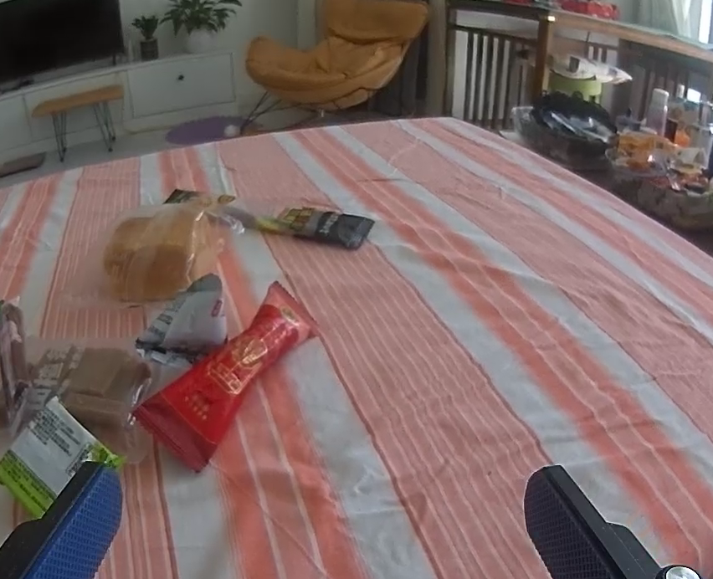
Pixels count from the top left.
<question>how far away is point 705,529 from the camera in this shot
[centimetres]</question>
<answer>About 20.3 centimetres.</answer>
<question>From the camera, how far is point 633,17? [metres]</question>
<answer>About 2.677 metres.</answer>
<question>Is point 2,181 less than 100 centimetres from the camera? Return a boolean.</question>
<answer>False</answer>
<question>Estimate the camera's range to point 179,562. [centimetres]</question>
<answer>About 19.4 centimetres.</answer>
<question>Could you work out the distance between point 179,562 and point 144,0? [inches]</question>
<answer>About 120.3 inches.</answer>
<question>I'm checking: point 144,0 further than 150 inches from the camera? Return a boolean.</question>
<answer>False</answer>
